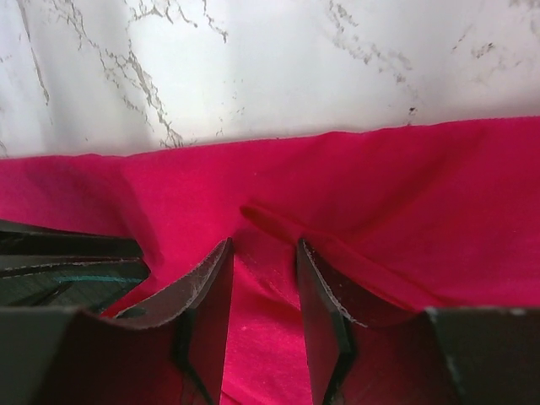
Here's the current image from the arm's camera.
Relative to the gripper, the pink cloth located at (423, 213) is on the right.
